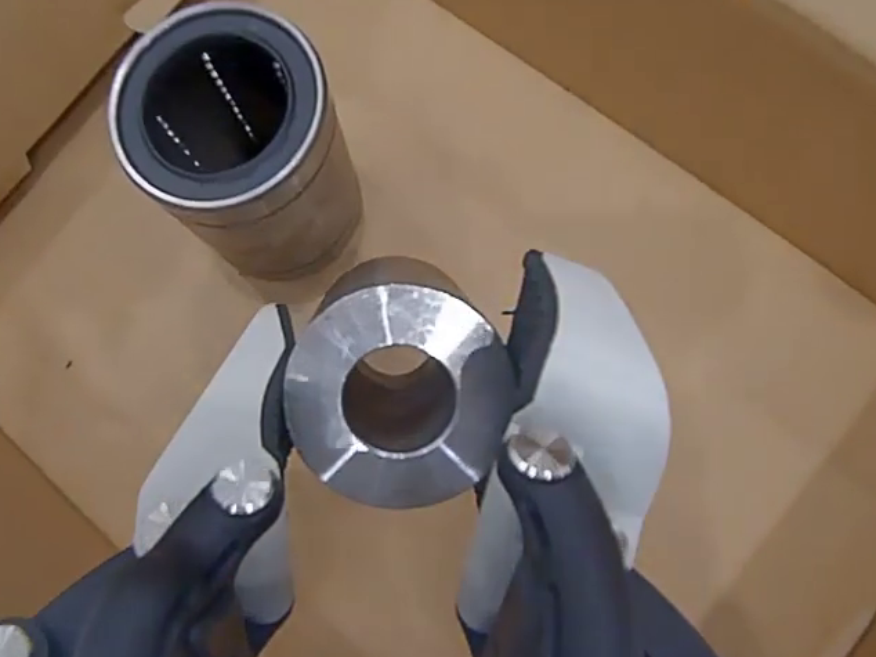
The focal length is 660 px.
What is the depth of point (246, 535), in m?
0.08
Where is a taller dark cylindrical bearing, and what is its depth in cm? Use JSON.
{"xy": [221, 116], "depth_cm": 16.5}
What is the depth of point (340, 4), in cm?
21.9
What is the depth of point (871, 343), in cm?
18.0
